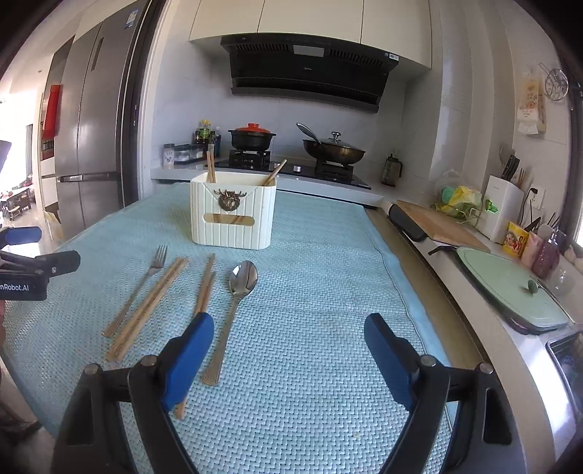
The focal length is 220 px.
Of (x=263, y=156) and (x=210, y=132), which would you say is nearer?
(x=263, y=156)

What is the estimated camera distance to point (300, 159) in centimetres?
129.2

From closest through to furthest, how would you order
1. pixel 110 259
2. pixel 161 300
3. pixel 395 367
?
pixel 395 367, pixel 161 300, pixel 110 259

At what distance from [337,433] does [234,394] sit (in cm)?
10.2

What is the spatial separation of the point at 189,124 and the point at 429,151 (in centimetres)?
126.3

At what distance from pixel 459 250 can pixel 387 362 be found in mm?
428

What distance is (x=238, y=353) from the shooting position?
0.719 ft

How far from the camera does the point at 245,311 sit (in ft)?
0.919

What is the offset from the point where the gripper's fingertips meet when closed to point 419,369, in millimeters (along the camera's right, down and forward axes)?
(46, 5, -67)

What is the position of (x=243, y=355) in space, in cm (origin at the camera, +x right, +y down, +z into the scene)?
(-4.8, 11.0, 21.8)

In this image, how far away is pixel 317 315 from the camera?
0.289 metres

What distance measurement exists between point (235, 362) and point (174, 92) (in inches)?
47.09

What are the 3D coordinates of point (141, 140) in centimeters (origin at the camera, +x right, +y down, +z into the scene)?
(-61.9, -47.4, 71.2)

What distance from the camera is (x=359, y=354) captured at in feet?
0.769

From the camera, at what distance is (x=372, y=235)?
57.3 cm

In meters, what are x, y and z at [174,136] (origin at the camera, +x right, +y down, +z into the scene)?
(-0.587, -0.596, 0.937)

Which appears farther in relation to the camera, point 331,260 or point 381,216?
point 381,216

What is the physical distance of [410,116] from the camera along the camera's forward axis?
37.58 inches

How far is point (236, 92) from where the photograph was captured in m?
1.061

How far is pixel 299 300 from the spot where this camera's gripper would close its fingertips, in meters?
0.188

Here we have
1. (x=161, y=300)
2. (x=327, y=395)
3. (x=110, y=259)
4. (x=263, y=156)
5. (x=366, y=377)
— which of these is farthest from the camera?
(x=263, y=156)

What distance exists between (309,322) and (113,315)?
262 mm

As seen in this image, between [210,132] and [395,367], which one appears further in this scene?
[210,132]

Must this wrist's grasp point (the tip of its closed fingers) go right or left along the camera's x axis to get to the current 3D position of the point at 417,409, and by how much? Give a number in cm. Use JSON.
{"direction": "right", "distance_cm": 3.6}

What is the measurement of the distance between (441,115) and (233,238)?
3.263 ft

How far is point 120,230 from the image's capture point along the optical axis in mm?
419

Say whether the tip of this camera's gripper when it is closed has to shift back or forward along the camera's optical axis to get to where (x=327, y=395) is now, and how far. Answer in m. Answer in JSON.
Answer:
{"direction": "forward", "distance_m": 0.056}
